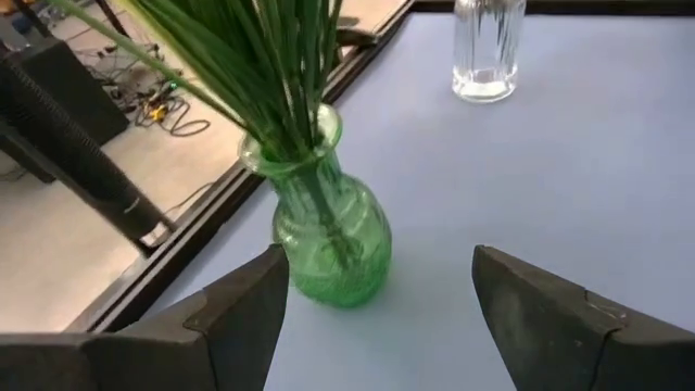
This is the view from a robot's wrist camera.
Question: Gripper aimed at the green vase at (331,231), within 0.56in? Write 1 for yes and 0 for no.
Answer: 0

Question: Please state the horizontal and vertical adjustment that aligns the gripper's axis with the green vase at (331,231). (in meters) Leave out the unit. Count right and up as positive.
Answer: -0.021, -0.026

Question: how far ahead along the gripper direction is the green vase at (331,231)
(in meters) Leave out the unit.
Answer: 0.074

